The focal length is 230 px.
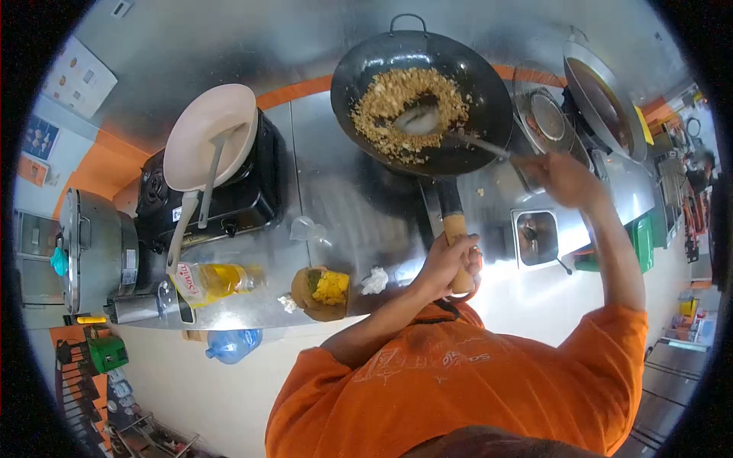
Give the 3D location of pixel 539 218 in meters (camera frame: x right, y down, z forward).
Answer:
(0.489, -0.037, 0.552)

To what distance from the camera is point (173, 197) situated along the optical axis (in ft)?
1.719

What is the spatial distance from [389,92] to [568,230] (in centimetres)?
84.3

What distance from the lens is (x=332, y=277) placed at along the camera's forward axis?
23.23 inches

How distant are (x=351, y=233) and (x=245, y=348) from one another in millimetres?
976

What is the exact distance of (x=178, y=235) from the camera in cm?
35.5

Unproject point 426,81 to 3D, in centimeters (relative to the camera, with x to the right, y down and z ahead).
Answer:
(14.0, -38.5, 49.8)

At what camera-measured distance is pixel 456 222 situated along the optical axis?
13.98 inches

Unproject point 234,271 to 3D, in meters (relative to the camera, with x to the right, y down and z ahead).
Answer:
(-0.368, 0.108, 0.547)

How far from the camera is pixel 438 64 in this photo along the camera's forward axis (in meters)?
0.470

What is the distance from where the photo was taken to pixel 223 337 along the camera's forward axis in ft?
3.443

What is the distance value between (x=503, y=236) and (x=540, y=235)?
12.0 centimetres

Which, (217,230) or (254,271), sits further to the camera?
(254,271)

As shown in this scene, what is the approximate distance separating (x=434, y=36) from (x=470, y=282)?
570mm

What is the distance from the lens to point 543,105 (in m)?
0.499

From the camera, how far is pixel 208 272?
1.505 feet

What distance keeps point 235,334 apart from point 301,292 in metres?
0.984

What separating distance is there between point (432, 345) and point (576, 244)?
77.7cm

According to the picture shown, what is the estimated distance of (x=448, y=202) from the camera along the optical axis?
37.2cm
